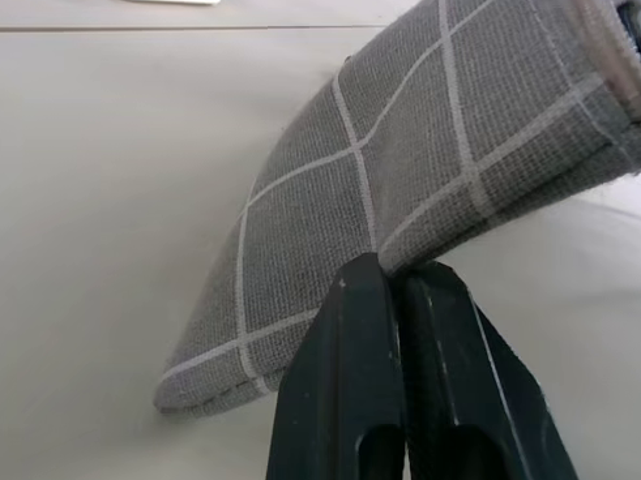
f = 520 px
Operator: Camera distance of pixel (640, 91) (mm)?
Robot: 63 mm
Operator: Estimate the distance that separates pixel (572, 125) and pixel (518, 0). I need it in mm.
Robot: 41 mm
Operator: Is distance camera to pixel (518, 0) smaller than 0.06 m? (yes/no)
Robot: no
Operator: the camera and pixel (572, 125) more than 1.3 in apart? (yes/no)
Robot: yes
